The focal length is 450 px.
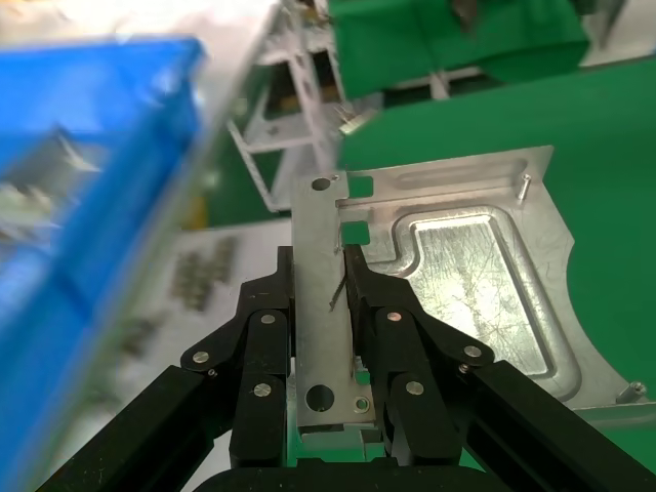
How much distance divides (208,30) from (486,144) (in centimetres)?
40.3

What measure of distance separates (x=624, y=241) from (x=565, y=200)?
8.1 cm

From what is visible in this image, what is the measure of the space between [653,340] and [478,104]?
0.44 metres

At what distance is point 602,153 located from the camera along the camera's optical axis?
1.929 ft

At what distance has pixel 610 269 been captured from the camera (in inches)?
18.54

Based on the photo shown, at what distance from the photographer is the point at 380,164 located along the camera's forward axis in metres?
0.67

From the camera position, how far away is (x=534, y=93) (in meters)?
0.71

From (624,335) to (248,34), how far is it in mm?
461

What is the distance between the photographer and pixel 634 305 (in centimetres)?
43.8

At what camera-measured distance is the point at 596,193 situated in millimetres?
544

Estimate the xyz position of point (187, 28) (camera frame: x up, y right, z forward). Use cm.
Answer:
(26.1, -16.9, 52.1)

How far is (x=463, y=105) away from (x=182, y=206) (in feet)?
1.92

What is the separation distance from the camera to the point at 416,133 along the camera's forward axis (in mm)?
708

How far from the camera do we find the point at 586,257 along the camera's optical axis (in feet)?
1.60

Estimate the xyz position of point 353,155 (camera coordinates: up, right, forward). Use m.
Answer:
(0.142, 0.038, 0.705)

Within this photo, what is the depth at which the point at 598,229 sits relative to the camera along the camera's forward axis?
508mm

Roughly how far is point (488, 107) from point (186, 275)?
547 millimetres

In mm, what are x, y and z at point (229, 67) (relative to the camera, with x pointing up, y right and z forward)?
(168, -93, 412)
